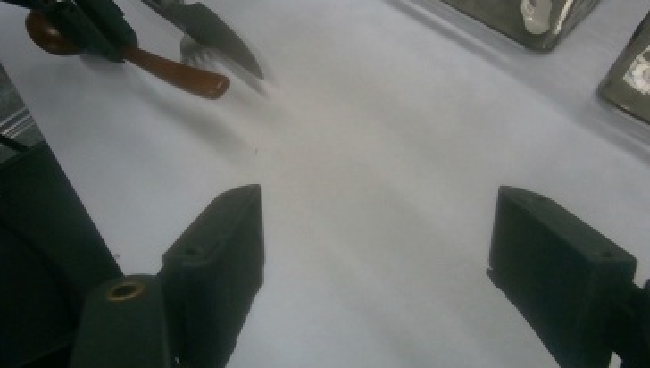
From where the camera is, is point x=529, y=43 the more distant one compared to point x=36, y=215?

no

From where the camera is, is point x=145, y=18 the more distant one compared to point x=625, y=86?

yes

From where the camera is, is point x=143, y=290 the more distant one compared to point x=390, y=356?

no

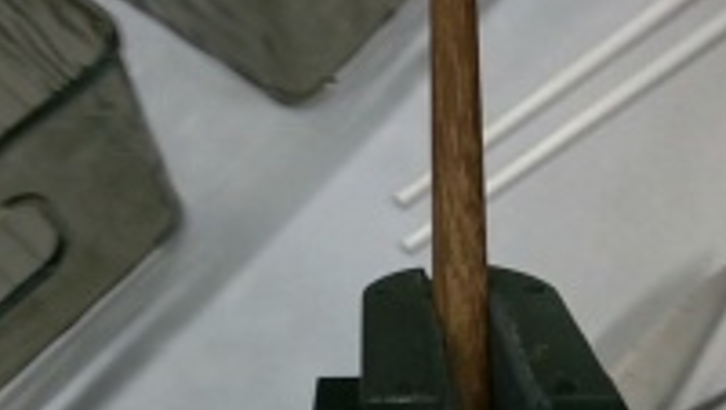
From where the camera is, is point x=12, y=81 the more distant one compared to point x=38, y=335?

yes

